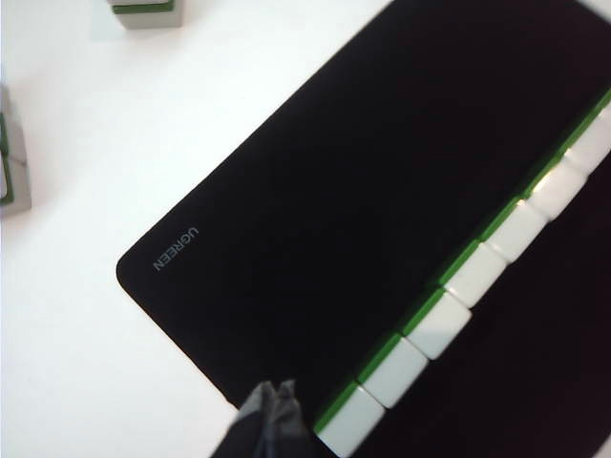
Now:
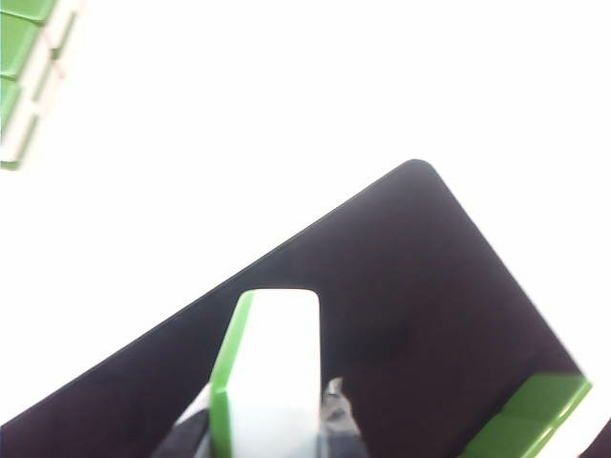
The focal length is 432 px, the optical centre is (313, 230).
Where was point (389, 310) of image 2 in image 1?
[471, 52]
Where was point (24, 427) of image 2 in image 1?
[225, 172]
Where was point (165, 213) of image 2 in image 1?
[277, 23]
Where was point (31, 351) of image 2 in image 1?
[216, 129]
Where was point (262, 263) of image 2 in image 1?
[357, 40]
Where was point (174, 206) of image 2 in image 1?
[282, 17]
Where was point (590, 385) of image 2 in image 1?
out of view
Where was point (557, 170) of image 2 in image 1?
out of view
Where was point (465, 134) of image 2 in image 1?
out of view
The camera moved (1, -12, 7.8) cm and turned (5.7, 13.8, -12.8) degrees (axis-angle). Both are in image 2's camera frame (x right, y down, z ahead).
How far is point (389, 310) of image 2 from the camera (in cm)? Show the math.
Same point in image 1: (471, 52)
Lens distortion: small
Without the rotation = (471, 52) rotated by (-5.7, -13.8, 12.8) degrees = (385, 134)
Parallax in y = 134 - 310 = -176 px
Pixels from centre = 134 - 230 = -96 px
Depth = (focal length · move down - pixels from centre · move ahead) / parallax = (432 · (-12) - (-96) · 7.8) / (-176) = (-5184 - (-748.8)) / (-176) = -4435.2 / (-176) = 25.2 cm
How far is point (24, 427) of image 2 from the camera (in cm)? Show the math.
Same point in image 1: (225, 172)
Lens distortion: small
Without the rotation = (225, 172) rotated by (-5.7, -13.8, 12.8) degrees = (123, 181)
Parallax in y = 181 - 427 = -246 px
Pixels from centre = 181 - 230 = -49 px
Depth = (focal length · move down - pixels from centre · move ahead) / parallax = (432 · (-12) - (-49) · 7.8) / (-246) = (-5184 - (-382.2)) / (-246) = -4801.8 / (-246) = 19.5 cm
